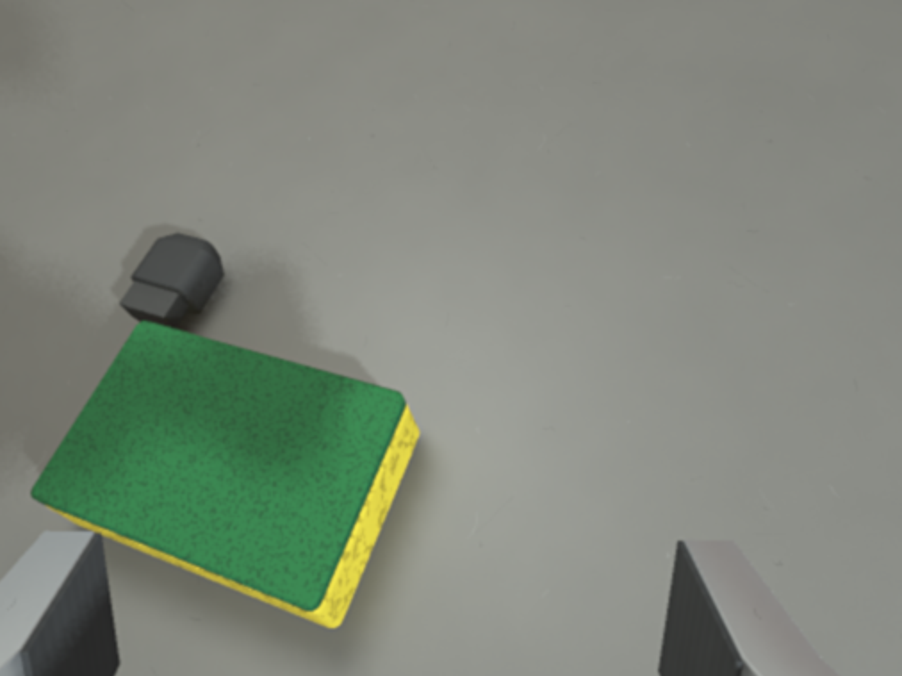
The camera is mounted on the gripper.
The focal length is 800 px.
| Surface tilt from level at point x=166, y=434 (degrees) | 0 |
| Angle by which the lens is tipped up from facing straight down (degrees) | 32 |
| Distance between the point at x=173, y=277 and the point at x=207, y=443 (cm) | 8 |
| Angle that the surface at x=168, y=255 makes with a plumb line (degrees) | 90 |
